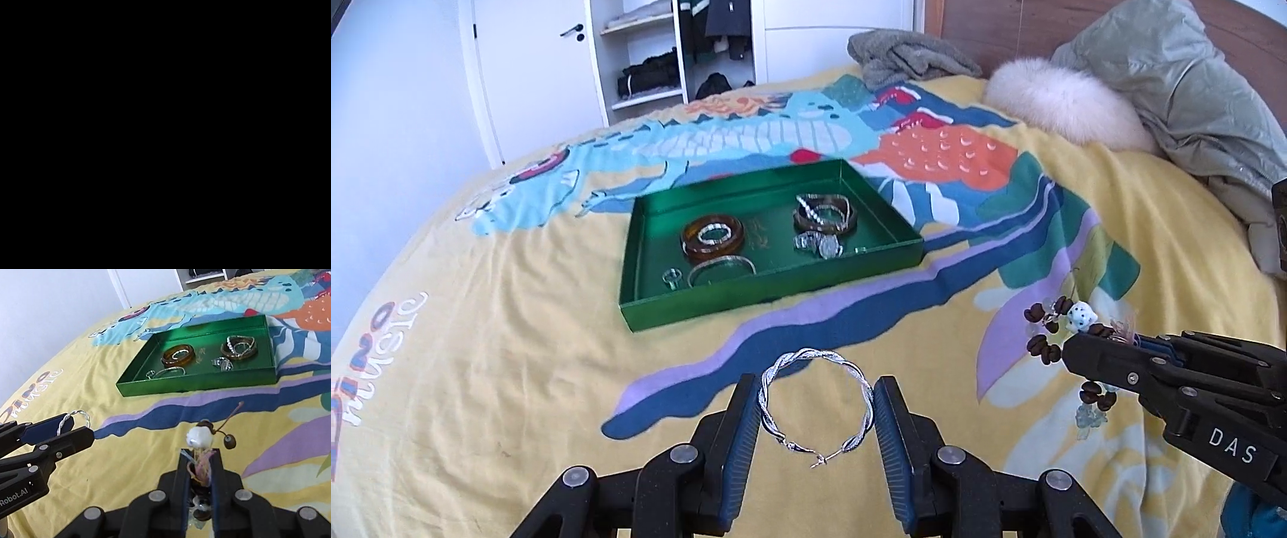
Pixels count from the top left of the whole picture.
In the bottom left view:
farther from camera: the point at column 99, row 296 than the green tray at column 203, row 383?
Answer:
Yes
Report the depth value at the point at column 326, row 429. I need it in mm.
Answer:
190 millimetres
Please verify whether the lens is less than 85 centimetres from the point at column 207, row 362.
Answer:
Yes
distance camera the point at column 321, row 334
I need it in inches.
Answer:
11.9 inches
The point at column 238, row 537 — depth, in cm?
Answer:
6.1 centimetres
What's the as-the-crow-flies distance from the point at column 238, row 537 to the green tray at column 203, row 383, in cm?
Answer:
29.4 centimetres
